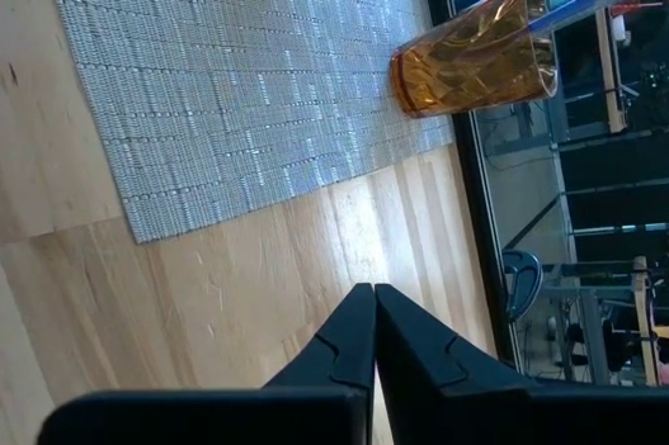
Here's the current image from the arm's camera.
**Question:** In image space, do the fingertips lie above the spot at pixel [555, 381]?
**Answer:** yes

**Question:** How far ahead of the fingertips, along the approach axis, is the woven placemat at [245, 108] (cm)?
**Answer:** 14.4 centimeters

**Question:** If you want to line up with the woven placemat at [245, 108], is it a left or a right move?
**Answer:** left

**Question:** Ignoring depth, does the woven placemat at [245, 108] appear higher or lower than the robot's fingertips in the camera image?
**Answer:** higher

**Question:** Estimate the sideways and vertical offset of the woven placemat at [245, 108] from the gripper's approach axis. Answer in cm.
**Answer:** left 6.2 centimeters, up 3.9 centimeters

